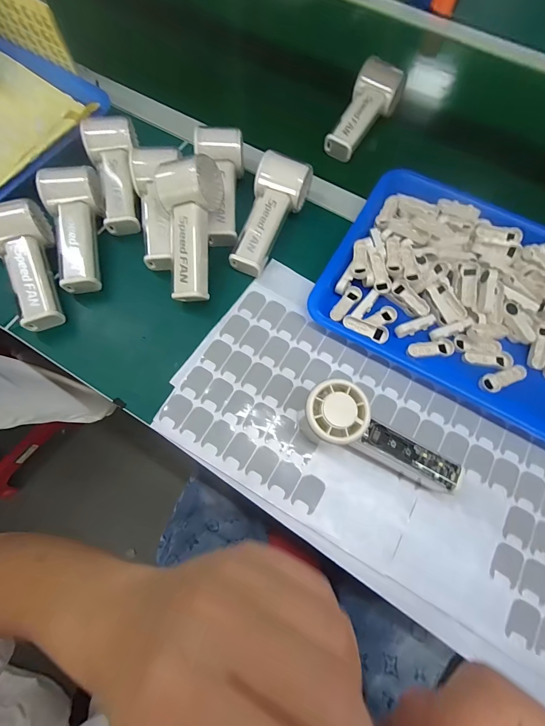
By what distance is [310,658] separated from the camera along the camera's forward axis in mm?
106

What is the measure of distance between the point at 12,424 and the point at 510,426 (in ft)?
2.762

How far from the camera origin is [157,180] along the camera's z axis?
360 mm

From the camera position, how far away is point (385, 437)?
30.5 centimetres

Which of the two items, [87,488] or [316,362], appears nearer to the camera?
[316,362]

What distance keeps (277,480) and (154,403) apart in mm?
151

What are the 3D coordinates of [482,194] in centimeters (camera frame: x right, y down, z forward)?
(42.0, -33.8, 66.7)

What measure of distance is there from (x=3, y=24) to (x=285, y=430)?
68.2cm

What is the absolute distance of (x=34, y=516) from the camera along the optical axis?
40.97 inches

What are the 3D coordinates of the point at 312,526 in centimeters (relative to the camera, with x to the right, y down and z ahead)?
(3.8, 15.6, 31.7)

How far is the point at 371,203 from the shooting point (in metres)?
0.416

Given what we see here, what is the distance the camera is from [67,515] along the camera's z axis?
107.5 centimetres

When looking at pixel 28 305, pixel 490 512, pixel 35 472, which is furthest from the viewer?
pixel 35 472

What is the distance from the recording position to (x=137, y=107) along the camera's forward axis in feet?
1.632

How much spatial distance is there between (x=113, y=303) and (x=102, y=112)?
27.2 centimetres

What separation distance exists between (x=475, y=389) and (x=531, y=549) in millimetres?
155

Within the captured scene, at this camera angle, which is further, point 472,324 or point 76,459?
point 76,459

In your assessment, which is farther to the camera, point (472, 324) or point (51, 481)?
point (51, 481)

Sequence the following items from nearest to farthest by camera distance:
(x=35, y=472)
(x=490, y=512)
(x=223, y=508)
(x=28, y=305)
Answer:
(x=490, y=512) → (x=28, y=305) → (x=223, y=508) → (x=35, y=472)

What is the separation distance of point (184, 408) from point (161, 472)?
0.920m

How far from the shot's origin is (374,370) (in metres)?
0.367

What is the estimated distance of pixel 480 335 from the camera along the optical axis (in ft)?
1.219

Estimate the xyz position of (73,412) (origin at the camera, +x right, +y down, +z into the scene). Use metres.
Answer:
(-0.441, 0.109, 0.738)
